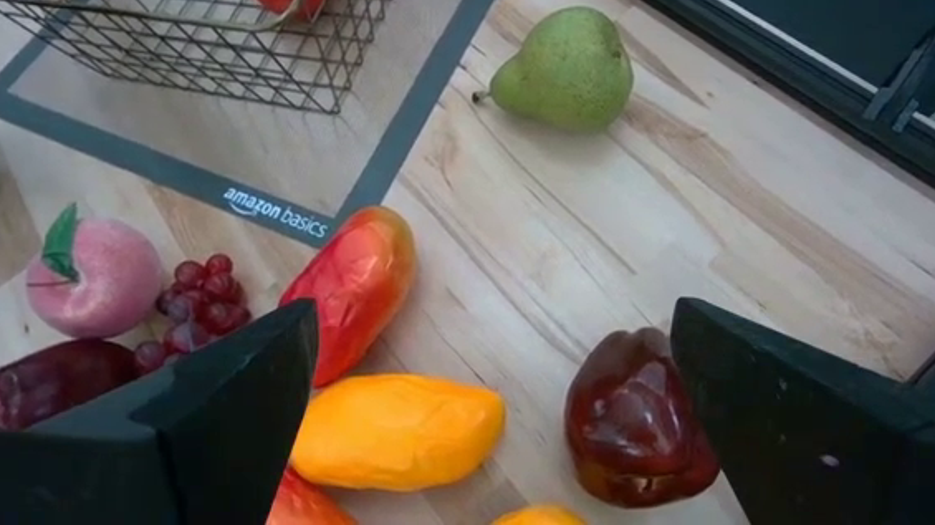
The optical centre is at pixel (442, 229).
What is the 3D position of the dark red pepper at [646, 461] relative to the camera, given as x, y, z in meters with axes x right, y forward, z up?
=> 0.087, 0.235, -0.101
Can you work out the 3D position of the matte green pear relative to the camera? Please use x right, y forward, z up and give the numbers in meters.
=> 0.072, 0.341, 0.091
